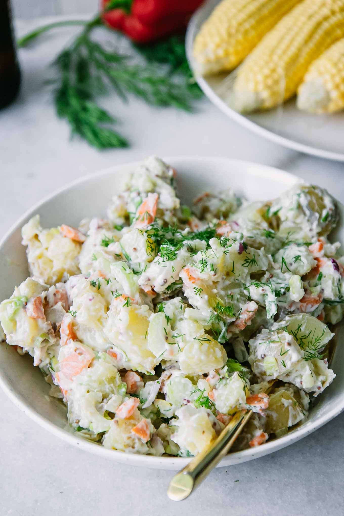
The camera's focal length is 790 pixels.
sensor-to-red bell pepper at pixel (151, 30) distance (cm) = 83.1
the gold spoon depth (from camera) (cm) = 43.4
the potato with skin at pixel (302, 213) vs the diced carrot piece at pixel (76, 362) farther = potato with skin
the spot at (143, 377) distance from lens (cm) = 49.1
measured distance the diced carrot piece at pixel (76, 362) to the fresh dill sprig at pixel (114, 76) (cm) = 40.5
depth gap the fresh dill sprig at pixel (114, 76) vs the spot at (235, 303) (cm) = 31.2
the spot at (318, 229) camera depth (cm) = 56.0
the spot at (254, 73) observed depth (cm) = 70.0
